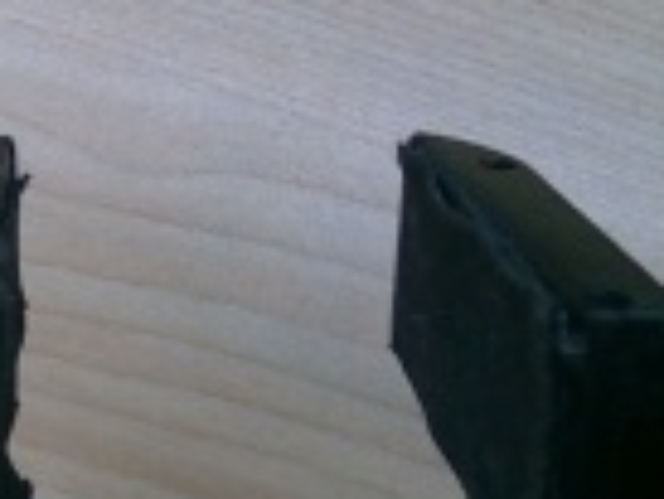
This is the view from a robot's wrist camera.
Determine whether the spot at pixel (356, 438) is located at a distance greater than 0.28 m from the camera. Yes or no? no
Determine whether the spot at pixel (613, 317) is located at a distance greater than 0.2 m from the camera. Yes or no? no
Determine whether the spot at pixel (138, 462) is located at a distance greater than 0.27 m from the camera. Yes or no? no
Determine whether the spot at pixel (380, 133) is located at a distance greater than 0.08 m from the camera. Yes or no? yes
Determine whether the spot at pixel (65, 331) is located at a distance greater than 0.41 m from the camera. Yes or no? no
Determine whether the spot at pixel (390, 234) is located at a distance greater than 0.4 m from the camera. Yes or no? no
